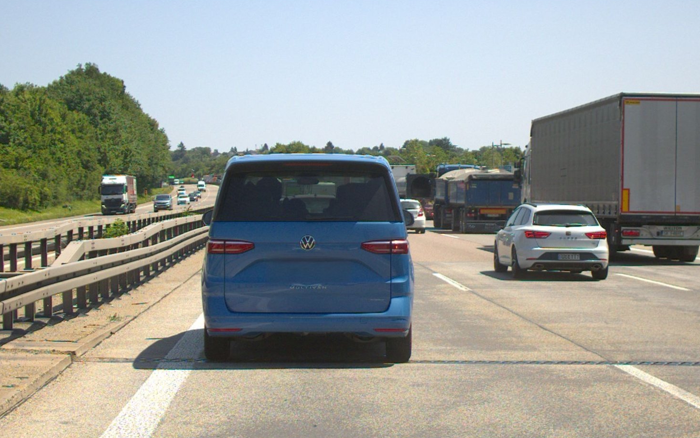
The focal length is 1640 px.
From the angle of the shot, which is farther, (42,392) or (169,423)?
(42,392)

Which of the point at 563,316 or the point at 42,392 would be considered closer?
the point at 42,392

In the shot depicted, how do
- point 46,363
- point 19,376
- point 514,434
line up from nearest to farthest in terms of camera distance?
point 514,434
point 19,376
point 46,363

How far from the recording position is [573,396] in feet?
39.8

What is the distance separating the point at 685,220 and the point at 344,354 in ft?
79.6

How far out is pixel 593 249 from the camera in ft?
96.5

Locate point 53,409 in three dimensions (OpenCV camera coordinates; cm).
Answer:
(-204, 130, 1121)

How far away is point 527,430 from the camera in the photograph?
34.3 feet

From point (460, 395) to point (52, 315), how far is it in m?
8.08

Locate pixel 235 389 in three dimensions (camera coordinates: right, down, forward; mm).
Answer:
(-858, 1276, 12294)

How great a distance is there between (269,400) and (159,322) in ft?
25.9

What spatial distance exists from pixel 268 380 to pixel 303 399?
1223mm

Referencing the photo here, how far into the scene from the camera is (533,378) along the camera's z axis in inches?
524

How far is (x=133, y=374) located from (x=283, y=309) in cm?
139

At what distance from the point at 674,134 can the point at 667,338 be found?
69.0 feet

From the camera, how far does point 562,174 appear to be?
48.1 meters

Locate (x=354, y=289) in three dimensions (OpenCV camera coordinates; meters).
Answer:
(0.04, 0.59, 13.82)

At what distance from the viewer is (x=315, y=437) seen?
10075 millimetres

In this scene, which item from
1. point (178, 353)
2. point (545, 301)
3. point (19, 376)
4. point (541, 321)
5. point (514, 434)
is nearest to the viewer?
point (514, 434)

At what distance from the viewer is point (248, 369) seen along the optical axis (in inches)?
541

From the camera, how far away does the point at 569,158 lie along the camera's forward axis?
46644 millimetres

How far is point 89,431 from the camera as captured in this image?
33.3 feet

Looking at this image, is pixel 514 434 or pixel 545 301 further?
pixel 545 301
